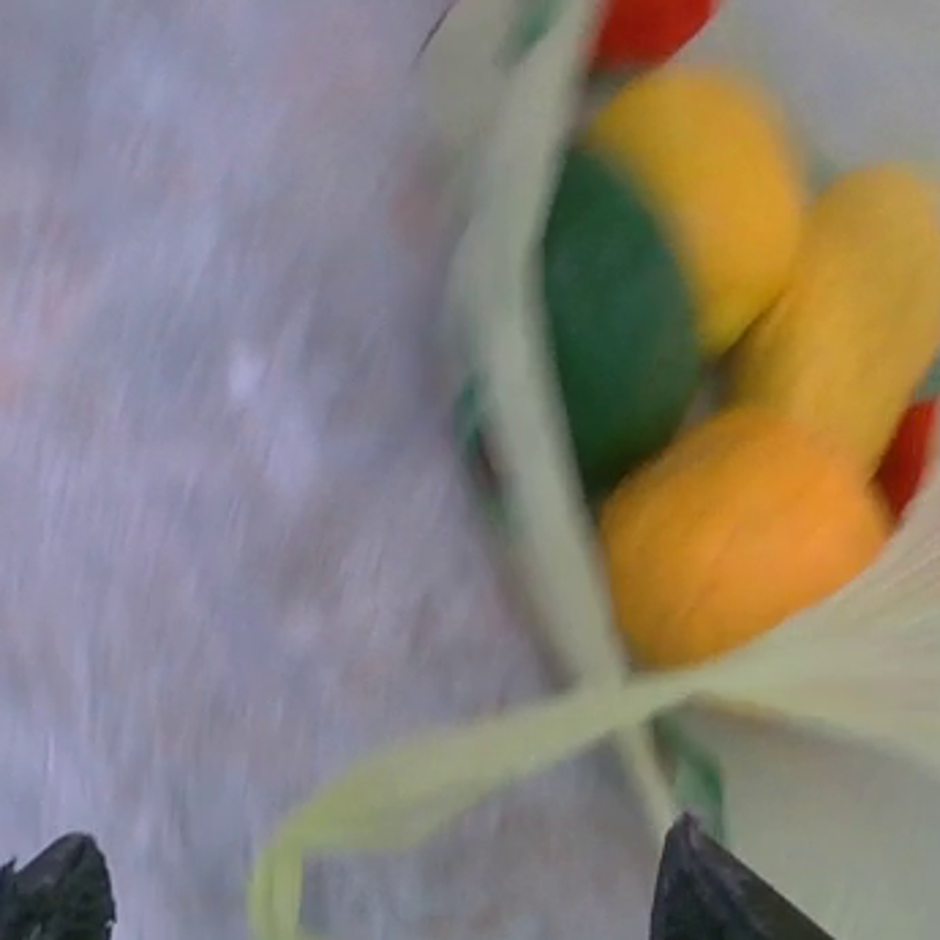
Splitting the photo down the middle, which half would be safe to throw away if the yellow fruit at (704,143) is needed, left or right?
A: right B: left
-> B
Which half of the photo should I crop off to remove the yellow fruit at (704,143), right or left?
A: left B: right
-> B
